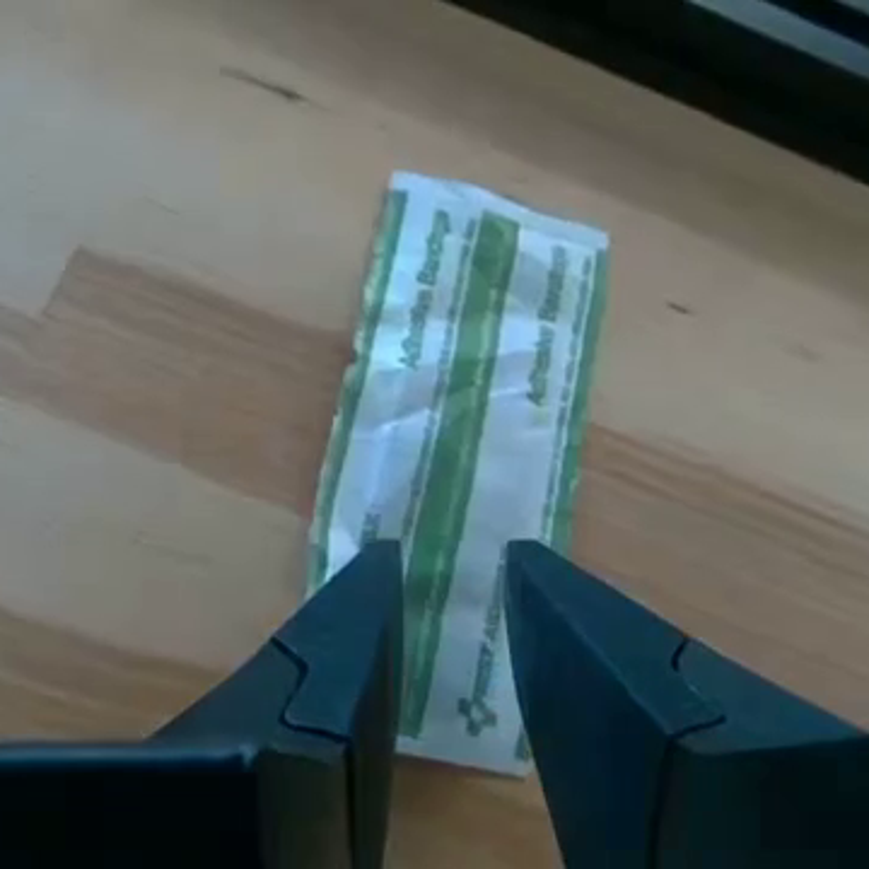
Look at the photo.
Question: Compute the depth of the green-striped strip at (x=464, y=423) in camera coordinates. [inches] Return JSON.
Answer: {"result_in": 5.0}

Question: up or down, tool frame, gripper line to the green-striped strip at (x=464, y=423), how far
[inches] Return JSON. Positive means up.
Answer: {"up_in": 0.5}

